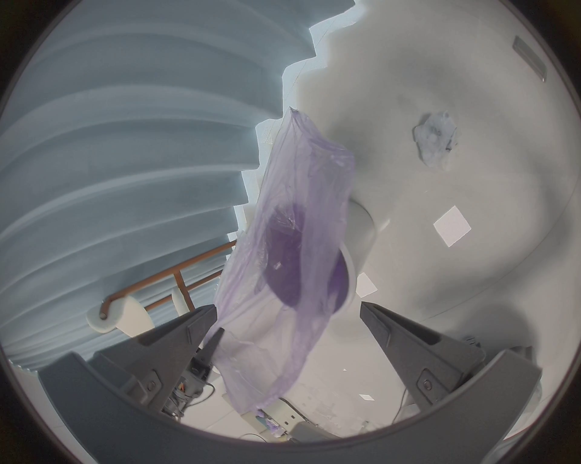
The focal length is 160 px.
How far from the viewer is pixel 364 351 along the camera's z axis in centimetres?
50.8

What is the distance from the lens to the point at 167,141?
0.304 meters

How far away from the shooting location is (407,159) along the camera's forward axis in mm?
285

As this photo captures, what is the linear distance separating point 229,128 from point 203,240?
19.15 inches

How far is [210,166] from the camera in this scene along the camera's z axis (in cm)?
41.1

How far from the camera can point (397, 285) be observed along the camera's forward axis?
37.5cm

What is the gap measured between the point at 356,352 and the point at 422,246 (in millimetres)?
521

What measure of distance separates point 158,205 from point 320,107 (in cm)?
58.1

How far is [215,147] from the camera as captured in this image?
0.410 metres

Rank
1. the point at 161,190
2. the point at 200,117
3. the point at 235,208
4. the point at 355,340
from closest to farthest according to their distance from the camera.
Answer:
the point at 200,117, the point at 161,190, the point at 355,340, the point at 235,208

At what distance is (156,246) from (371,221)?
0.763 m

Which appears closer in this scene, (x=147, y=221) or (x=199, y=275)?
(x=147, y=221)

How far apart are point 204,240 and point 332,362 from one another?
89.0cm

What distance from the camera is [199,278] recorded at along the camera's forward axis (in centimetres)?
91.5

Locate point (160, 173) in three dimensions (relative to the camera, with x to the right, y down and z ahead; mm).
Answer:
(-337, -154, 316)

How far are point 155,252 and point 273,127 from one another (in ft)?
2.208

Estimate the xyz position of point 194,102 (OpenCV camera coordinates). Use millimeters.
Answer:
(-234, -315, 270)

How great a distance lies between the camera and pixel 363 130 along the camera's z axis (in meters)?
0.327

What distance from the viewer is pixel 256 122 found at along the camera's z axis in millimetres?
472

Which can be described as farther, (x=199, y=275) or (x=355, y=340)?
(x=199, y=275)

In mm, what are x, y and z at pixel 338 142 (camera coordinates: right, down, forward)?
(127, -248, 380)

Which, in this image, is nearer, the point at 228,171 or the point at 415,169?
the point at 415,169

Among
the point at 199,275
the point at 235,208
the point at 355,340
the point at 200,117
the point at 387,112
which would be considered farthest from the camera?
the point at 199,275
